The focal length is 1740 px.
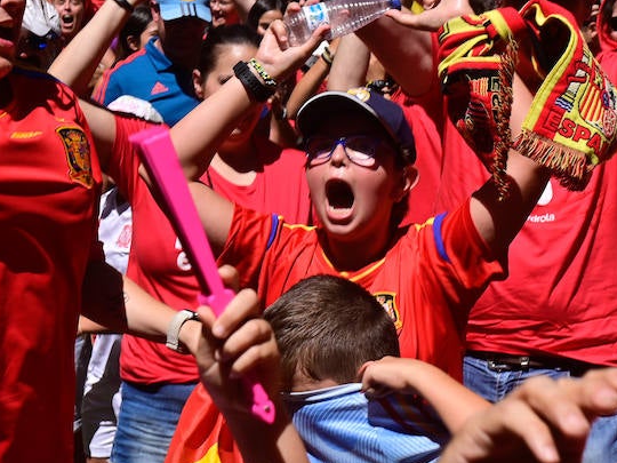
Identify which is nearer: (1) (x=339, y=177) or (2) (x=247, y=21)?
(1) (x=339, y=177)

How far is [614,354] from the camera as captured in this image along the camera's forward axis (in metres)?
5.53

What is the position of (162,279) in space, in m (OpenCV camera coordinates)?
(-0.51, 0.17, 6.07)

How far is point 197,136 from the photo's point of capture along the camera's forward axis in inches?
187

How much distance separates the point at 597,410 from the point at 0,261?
2450 mm

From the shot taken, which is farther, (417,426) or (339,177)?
(339,177)

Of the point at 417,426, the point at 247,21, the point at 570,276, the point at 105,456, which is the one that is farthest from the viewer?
the point at 247,21

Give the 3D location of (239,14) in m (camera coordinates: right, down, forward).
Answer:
(-0.46, -1.44, 11.51)

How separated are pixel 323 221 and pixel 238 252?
0.24 metres

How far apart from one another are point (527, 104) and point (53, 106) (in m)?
1.46

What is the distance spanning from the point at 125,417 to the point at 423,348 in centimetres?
249

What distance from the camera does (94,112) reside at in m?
4.63

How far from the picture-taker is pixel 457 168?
214 inches

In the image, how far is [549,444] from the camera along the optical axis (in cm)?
191

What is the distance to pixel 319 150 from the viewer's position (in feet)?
15.3

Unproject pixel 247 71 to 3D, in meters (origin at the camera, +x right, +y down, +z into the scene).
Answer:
(-0.17, -0.44, 4.80)

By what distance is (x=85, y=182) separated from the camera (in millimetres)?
4252

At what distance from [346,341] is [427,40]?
1732mm

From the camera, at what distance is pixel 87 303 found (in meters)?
4.52

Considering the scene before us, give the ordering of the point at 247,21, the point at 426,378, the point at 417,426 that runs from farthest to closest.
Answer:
1. the point at 247,21
2. the point at 417,426
3. the point at 426,378

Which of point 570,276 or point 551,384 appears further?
point 570,276

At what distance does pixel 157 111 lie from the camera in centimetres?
805

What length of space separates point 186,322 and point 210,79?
4544 mm
